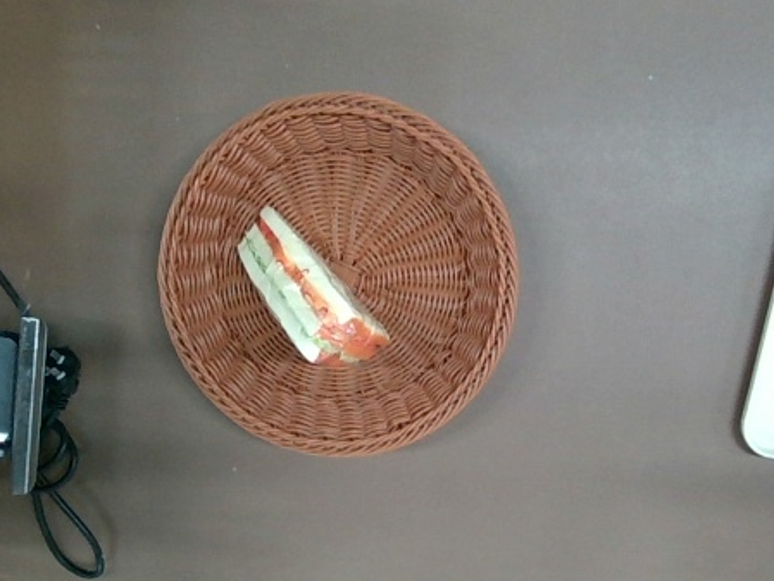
The round reddish-brown basket measures 0.293 m across.
From the lens, the sandwich is about 0.499 m away.
As the crow flies, the round reddish-brown basket seen at (426, 190) to the sandwich seen at (307, 287) is 0.146 m.
